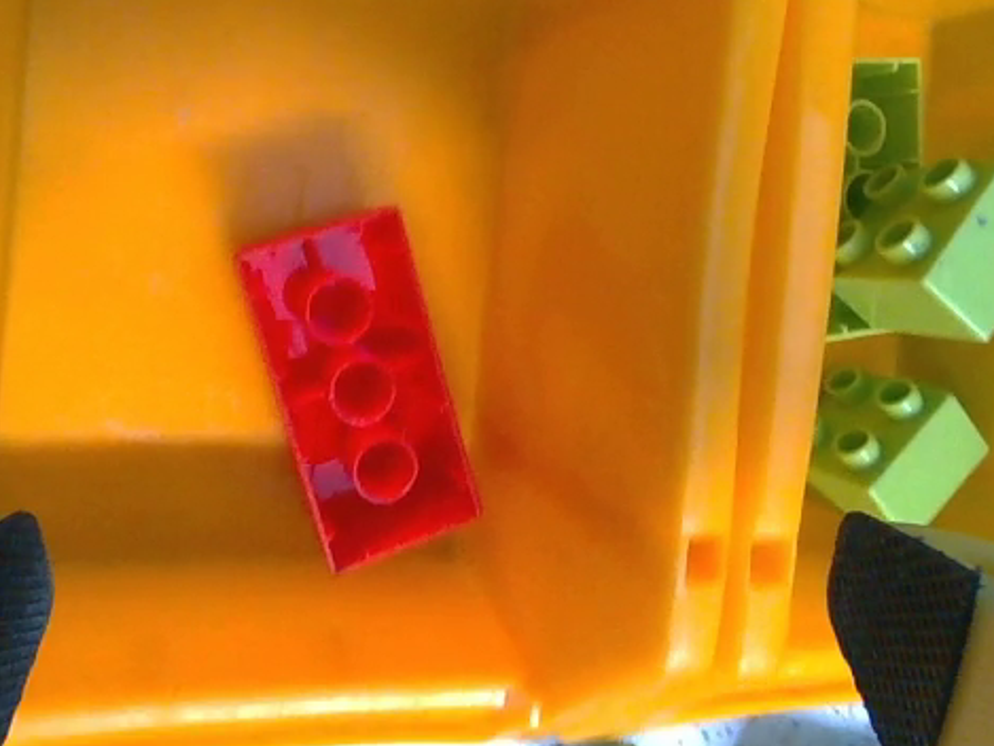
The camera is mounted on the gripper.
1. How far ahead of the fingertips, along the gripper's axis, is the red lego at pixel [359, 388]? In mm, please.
About 60 millimetres along the axis.
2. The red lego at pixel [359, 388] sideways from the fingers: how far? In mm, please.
For the red lego at pixel [359, 388]: 15 millimetres to the left.
